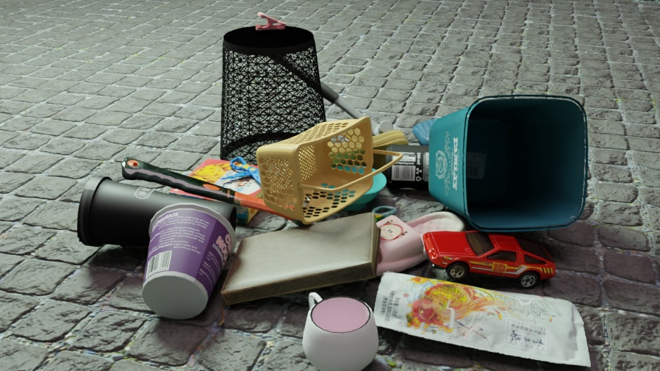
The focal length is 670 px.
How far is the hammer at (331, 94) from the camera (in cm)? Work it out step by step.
Opposite edges: (270, 57), (390, 131)
Actual size across the line of sight ≈ 28.6 cm
Apparent size = sqrt((390 - 270)^2 + (131 - 57)^2) = 141 px
Distance = focal length * actual size / apparent size = 670 * 28.6 / 141 = 135.9 cm
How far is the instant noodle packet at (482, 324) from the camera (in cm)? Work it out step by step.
Opposite edges: (374, 303), (585, 337)
Actual size across the line of sight ≈ 27.8 cm
Apparent size = sqrt((585 - 374)^2 + (337 - 303)^2) = 214 px
Distance = focal length * actual size / apparent size = 670 * 27.8 / 214 = 87.0 cm
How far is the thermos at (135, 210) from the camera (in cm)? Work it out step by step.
Opposite edges: (78, 212), (236, 215)
Actual size across the line of sight ≈ 23.4 cm
Apparent size = sqrt((236 - 78)^2 + (215 - 212)^2) = 158 px
Distance = focal length * actual size / apparent size = 670 * 23.4 / 158 = 99.2 cm
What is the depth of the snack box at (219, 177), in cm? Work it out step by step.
Opposite edges: (171, 189), (248, 224)
Actual size across the line of sight ≈ 14.7 cm
Apparent size = sqrt((248 - 171)^2 + (224 - 189)^2) = 85 px
Distance = focal length * actual size / apparent size = 670 * 14.7 / 85 = 115.9 cm
